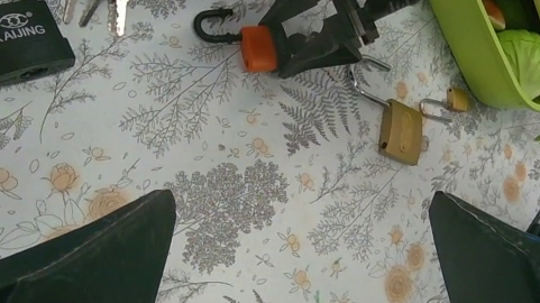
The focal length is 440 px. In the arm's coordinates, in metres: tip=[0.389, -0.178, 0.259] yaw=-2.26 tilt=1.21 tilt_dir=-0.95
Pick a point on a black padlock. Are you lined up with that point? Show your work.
Black padlock: pixel (21, 47)
Where the gripper would land, going straight down: (133, 233)
Gap right in the picture ≈ -0.092 m
Gap up in the picture ≈ 0.118 m
Picture right, in the arm's axes = (cos(yaw), sin(yaw)) = (cos(-2.26), sin(-2.26)) = (-0.636, -0.772)
Picture up, in the arm's axes = (-sin(yaw), cos(yaw)) = (0.772, -0.636)
Move = gap right * picture right + gap up * picture up = -0.092 * (-0.636, -0.772) + 0.118 * (0.772, -0.636) = (0.150, -0.004) m
Goal = tip + move = (0.389, -0.178) + (0.150, -0.004) = (0.539, -0.182) m
Length of the move = sqrt(0.150^2 + (-0.004)^2) = 0.150 m
Lined up (within 0.02 m)? 0.150 >= 0.02, so no
